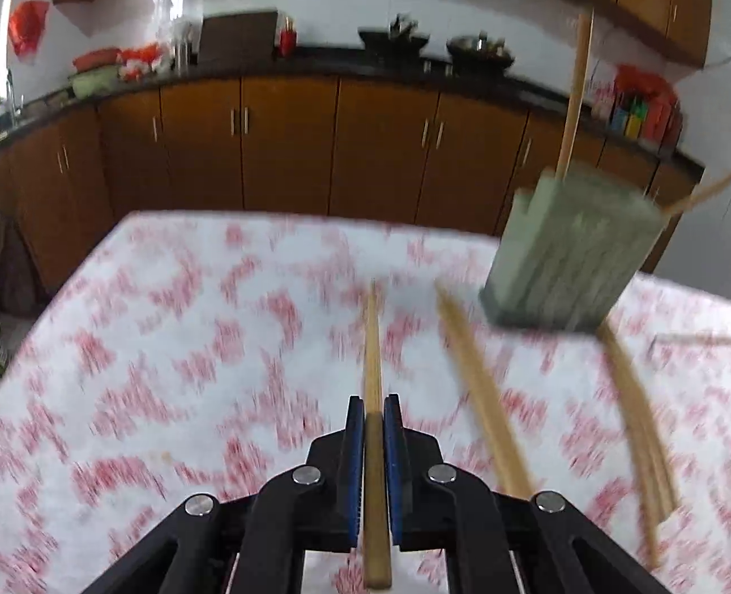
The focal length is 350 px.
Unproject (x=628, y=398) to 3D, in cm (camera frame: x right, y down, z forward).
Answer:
(23.3, 8.6, 23.6)

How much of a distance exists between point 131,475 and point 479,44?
167.9 centimetres

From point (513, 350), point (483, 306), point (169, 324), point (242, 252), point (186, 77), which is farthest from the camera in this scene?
point (186, 77)

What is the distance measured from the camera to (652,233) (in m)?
0.215

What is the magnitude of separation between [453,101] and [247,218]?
111.9 cm

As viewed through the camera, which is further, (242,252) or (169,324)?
(242,252)

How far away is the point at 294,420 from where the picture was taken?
20.4 cm

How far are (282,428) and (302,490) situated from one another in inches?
5.42

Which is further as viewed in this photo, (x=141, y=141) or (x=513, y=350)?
(x=141, y=141)

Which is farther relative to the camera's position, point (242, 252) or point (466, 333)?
point (242, 252)

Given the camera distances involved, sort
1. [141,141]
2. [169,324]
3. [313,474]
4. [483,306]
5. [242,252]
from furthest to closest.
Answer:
1. [141,141]
2. [242,252]
3. [483,306]
4. [169,324]
5. [313,474]

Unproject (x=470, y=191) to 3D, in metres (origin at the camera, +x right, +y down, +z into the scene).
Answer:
(0.443, -0.457, 1.402)

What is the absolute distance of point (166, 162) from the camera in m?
1.285

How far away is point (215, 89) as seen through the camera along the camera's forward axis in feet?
3.618

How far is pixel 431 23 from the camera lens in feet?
4.447

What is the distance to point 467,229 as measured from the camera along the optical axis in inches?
60.26

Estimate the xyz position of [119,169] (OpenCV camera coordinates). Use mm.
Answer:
(-1162, -624, 1270)

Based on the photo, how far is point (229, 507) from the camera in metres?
0.067

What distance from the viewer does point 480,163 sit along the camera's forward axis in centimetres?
131.6

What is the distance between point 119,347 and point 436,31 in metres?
1.901

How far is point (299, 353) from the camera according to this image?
0.247 meters

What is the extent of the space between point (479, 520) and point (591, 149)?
1.668 m

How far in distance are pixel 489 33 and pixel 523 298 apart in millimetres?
1845
